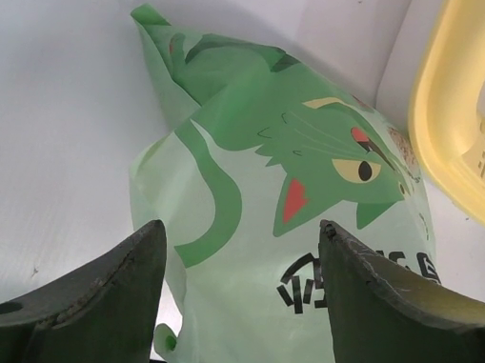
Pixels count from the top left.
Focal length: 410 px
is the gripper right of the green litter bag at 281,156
no
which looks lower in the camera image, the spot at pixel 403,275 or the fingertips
the spot at pixel 403,275
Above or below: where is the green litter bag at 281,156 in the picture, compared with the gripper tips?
above
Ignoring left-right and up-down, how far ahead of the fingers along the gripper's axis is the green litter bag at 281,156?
69mm
